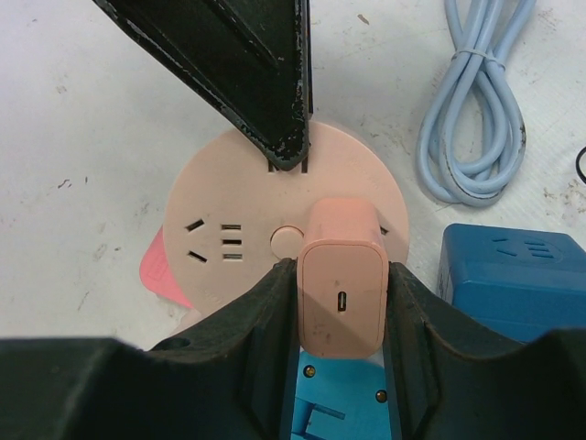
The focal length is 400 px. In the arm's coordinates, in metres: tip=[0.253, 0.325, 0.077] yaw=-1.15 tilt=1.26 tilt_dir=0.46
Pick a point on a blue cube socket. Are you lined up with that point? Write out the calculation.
Blue cube socket: pixel (522, 280)
Going straight down, the gripper lands at: (340, 268)
Offset right in the picture ≈ 0.064 m
Offset up in the picture ≈ -0.006 m
Picture right, in the arm's axes = (cos(yaw), sin(yaw)) = (cos(-1.15), sin(-1.15)) = (0.408, -0.913)
Picture up, in the arm's axes = (-sin(yaw), cos(yaw)) = (0.913, 0.408)
Move = offset right × picture right + offset up × picture up = 0.064 × (0.408, -0.913) + (-0.006) × (0.913, 0.408) = (0.021, -0.061) m
New position = tip + move = (0.253, 0.325) + (0.021, -0.061) = (0.274, 0.264) m
Length of the move = √(0.021² + (-0.061)²) = 0.065 m
Lined up (within 0.02 m)? 0.065 ≥ 0.02, so no
